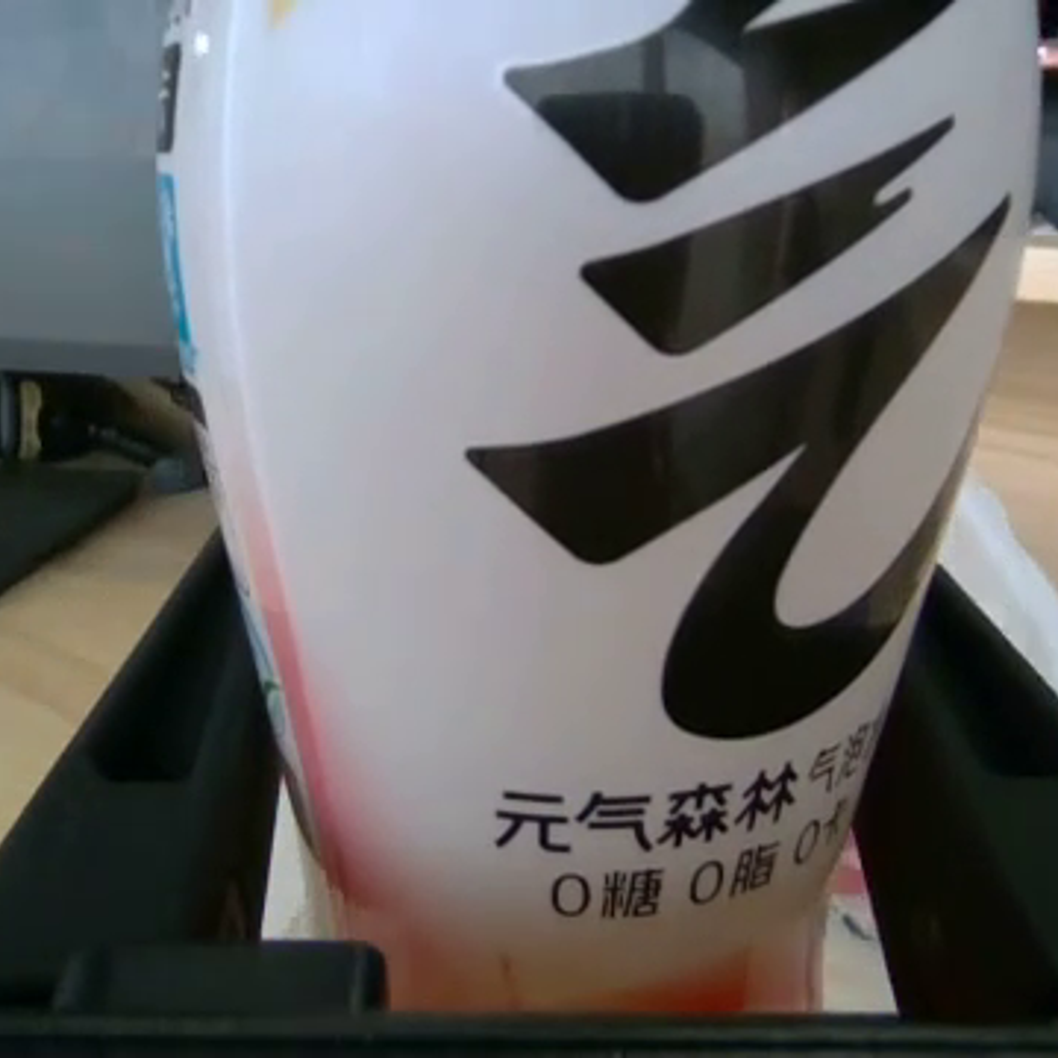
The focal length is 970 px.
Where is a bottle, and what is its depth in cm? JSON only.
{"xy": [618, 442], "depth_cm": 6.0}
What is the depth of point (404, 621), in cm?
6.8
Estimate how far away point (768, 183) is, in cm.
5.4
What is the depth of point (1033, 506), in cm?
43.9
